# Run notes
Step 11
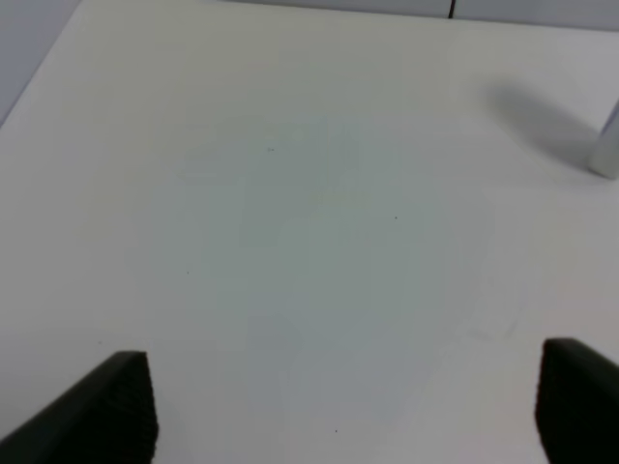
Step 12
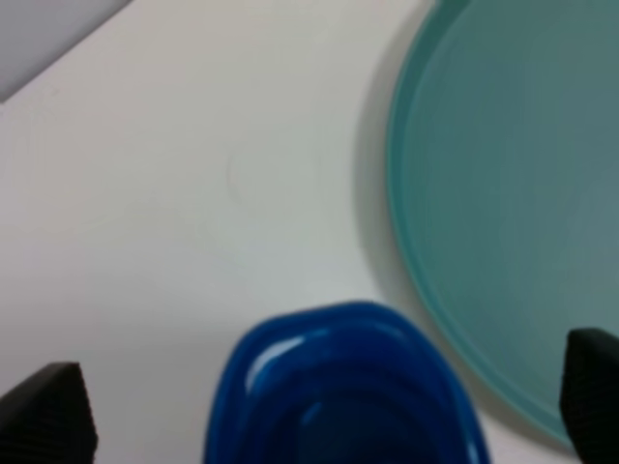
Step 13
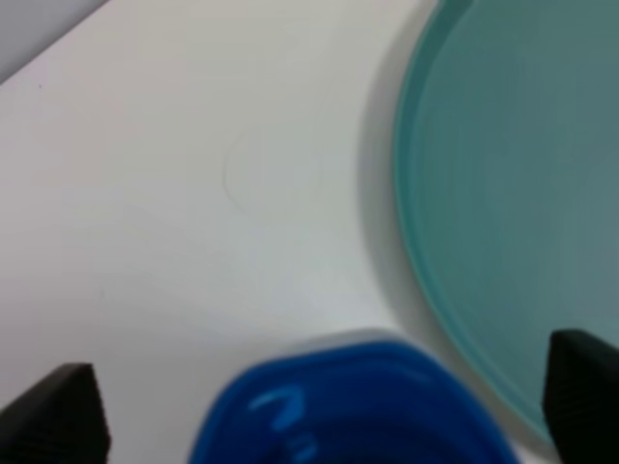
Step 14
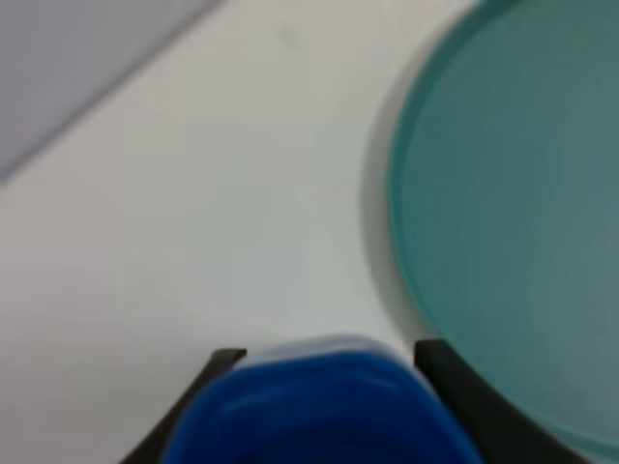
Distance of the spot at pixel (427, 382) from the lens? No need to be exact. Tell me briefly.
Roughly 109 mm from the viewpoint.
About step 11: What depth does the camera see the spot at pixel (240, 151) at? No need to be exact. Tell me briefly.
Somewhere near 468 mm.
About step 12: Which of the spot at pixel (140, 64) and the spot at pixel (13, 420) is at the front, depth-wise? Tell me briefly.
The spot at pixel (13, 420).
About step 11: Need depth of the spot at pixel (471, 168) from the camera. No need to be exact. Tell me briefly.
473 mm, roughly.
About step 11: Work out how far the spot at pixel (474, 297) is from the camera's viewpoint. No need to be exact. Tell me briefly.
It's roughly 392 mm from the lens.
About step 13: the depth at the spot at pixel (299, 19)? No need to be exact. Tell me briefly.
193 mm.
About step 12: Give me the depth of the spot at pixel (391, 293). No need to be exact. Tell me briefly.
Looks like 189 mm.
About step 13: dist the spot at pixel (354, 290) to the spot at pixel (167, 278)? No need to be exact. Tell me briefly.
The distance is about 56 mm.
